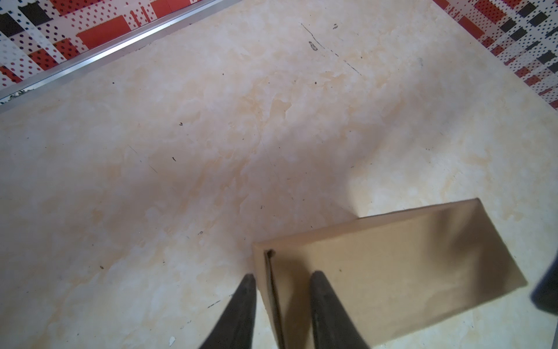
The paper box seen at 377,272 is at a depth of 10.4 centimeters.
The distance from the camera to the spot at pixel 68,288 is 19.6 centimeters.
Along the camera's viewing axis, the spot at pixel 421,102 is 37.1 centimeters out.
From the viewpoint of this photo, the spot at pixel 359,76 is 36.0 centimeters away.
